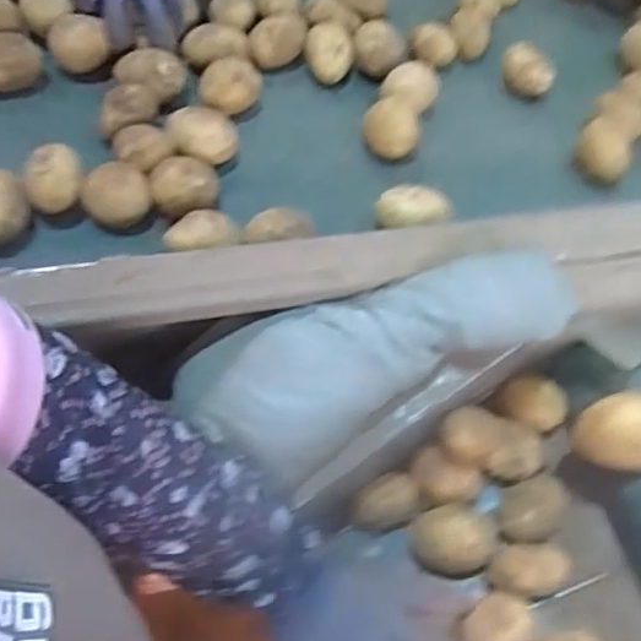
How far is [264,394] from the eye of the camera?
19.35 inches

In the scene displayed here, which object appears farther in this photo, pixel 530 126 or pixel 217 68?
pixel 530 126

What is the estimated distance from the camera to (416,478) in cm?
58.5

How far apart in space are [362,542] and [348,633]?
0.348 ft

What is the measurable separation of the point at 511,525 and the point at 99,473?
345 mm

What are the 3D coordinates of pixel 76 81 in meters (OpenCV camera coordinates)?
(-0.236, -0.231, 0.675)

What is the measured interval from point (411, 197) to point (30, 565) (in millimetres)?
421

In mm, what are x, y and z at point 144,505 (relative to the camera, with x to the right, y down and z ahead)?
(-99, 103, 393)

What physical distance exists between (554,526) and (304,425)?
0.741 feet

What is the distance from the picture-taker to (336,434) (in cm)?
50.1

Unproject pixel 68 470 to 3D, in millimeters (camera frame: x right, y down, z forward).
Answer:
(-123, 73, 342)

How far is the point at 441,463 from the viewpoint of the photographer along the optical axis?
57.6 cm

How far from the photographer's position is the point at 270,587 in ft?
1.577

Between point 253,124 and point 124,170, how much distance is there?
15.5 cm

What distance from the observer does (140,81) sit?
63.0 centimetres

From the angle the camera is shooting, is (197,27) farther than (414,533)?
Yes

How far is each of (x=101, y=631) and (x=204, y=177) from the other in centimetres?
37.4

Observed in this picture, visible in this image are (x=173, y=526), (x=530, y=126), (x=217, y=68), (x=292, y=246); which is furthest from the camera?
(x=530, y=126)

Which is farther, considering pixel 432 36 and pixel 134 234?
pixel 432 36

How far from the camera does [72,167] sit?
1.818ft

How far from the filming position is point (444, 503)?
0.579 m

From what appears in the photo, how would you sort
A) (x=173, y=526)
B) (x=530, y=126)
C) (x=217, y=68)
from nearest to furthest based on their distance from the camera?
(x=173, y=526), (x=217, y=68), (x=530, y=126)

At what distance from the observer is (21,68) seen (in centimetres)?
63.0
